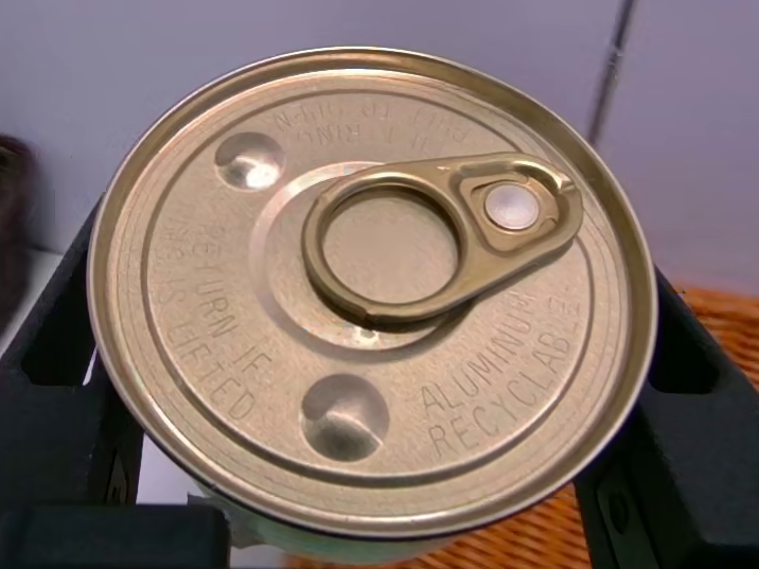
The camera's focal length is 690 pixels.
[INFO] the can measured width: 6.5 centimeters
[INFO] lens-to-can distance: 7.9 centimeters
